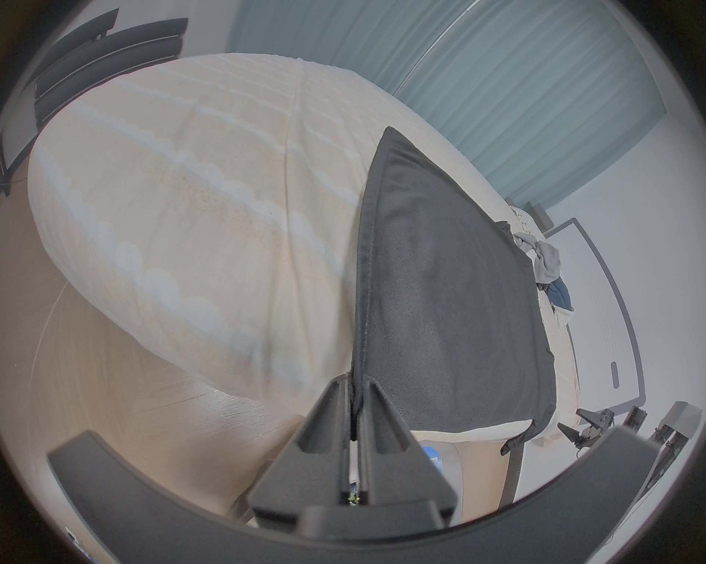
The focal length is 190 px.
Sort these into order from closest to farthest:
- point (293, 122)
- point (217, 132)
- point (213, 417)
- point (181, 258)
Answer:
point (181, 258), point (217, 132), point (293, 122), point (213, 417)

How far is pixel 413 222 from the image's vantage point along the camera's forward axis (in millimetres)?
195

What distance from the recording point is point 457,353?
15.7 centimetres

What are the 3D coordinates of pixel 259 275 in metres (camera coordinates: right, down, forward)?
(-0.051, -0.003, 0.099)

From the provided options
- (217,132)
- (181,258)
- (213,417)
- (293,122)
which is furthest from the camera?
(213,417)

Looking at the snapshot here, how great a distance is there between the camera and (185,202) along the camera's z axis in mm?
88

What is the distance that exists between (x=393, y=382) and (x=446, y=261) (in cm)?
14.6

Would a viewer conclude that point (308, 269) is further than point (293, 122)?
No

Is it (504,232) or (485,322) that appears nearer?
(485,322)

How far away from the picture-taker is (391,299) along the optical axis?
0.138 metres

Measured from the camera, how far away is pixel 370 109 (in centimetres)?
36.7

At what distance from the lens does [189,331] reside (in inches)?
3.04

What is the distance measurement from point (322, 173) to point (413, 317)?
151 millimetres

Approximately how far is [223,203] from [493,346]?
1.002 feet

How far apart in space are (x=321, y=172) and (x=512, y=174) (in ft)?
6.391

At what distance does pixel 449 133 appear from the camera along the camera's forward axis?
1137 millimetres

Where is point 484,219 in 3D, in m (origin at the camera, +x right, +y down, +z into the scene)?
(0.287, -0.135, 0.348)

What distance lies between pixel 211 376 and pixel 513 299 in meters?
0.415

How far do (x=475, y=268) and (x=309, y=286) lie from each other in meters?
0.232

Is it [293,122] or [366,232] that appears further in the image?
[293,122]

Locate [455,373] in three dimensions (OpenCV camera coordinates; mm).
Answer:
(92, 82, 146)

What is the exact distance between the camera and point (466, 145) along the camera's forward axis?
1169 mm

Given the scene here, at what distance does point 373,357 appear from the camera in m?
0.115
